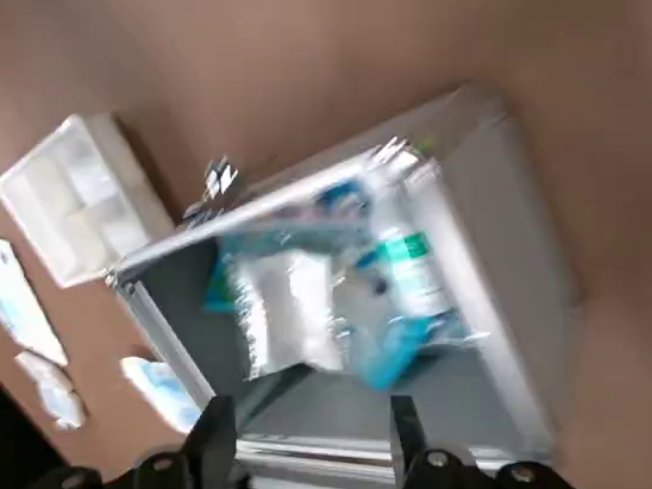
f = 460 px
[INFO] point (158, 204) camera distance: 17.4 inches.
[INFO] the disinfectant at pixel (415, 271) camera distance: 10.3 inches.
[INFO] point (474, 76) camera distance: 9.9 inches.
